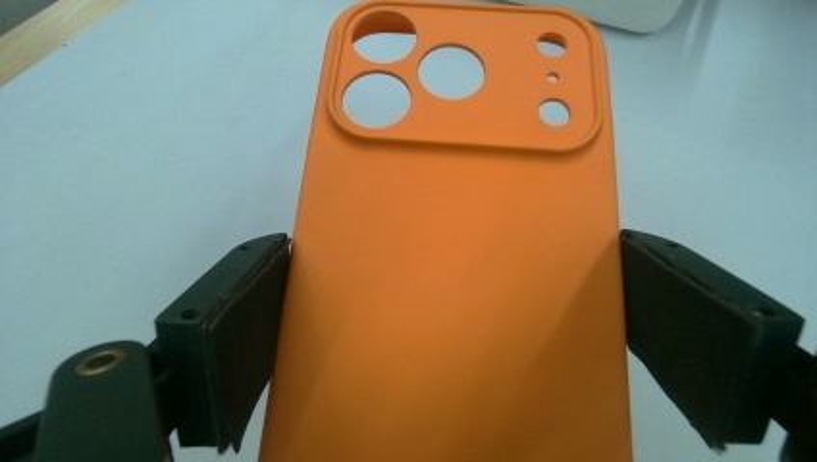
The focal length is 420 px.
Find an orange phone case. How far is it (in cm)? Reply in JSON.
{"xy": [451, 360], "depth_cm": 7.9}
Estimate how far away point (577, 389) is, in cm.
7.7
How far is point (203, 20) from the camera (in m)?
0.300
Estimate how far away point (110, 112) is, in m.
0.256
